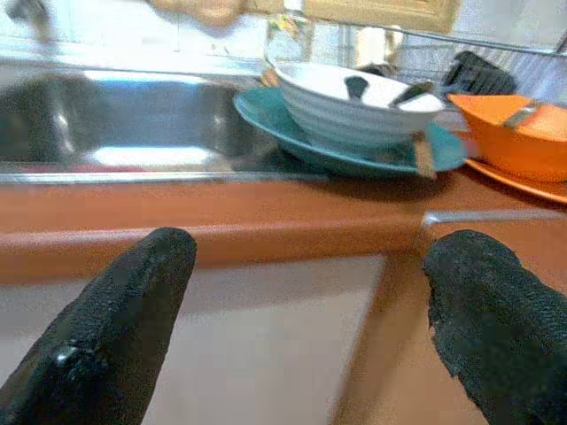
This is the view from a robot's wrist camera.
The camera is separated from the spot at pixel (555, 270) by 25 cm.
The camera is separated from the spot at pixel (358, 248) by 29 cm.
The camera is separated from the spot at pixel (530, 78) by 58 cm.
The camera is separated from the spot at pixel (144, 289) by 7 cm.
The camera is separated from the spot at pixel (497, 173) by 38 cm.
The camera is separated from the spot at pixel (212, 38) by 68 cm.
